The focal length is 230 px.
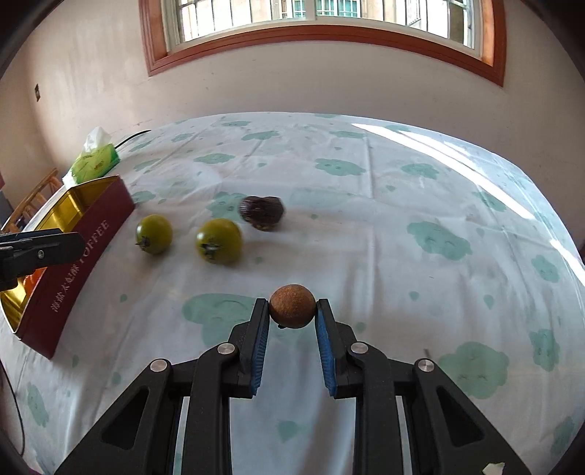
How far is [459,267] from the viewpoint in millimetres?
155

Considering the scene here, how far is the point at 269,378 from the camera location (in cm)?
11.5

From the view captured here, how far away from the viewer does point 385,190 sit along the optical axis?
0.758ft

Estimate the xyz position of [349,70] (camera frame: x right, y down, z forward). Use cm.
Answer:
(20.5, -62.4, 58.5)

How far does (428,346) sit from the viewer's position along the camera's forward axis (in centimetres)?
11.7

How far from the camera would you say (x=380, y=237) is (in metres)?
0.184

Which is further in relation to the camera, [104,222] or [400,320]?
[104,222]

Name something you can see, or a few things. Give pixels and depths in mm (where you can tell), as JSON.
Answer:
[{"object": "small brown round fruit", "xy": [292, 306], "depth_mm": 102}, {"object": "wooden chair", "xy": [34, 196]}, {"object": "table", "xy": [402, 205], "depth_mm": 213}]

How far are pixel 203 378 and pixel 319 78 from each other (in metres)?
0.880

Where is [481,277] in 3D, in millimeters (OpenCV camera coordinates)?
(169, 26, 146)

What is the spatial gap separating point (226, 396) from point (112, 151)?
1.839 feet

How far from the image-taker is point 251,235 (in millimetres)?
194

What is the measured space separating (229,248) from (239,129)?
1.117 feet

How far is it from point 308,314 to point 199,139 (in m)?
0.419

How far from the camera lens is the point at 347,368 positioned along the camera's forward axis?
2.74 inches

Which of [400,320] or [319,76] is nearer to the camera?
[400,320]

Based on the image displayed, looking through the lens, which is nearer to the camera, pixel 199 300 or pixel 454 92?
pixel 199 300

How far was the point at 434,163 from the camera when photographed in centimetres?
28.2
